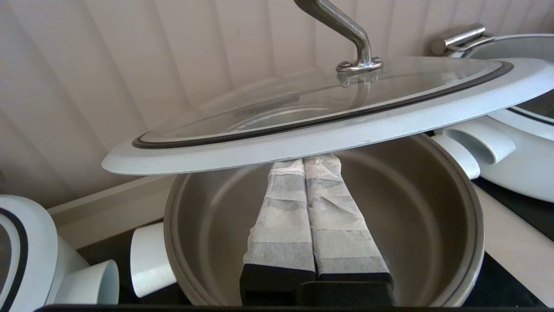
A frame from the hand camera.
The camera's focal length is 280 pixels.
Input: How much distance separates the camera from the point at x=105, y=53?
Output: 36.4 cm, roughly.
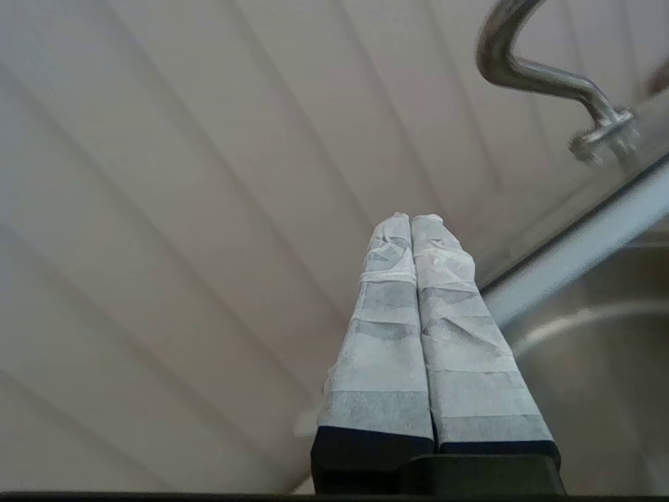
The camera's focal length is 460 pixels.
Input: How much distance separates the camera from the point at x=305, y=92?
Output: 37.6 cm, roughly.
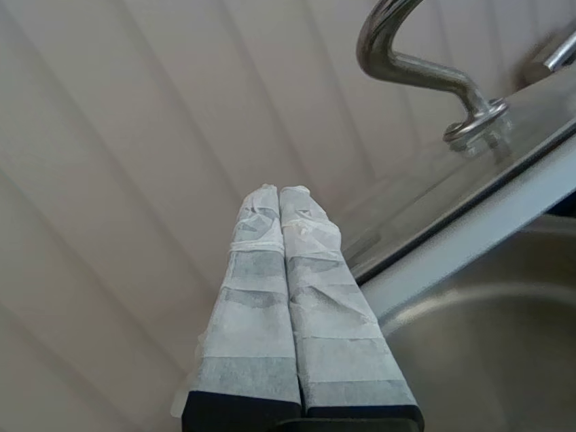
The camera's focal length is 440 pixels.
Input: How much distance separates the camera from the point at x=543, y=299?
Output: 42.1 cm, roughly.
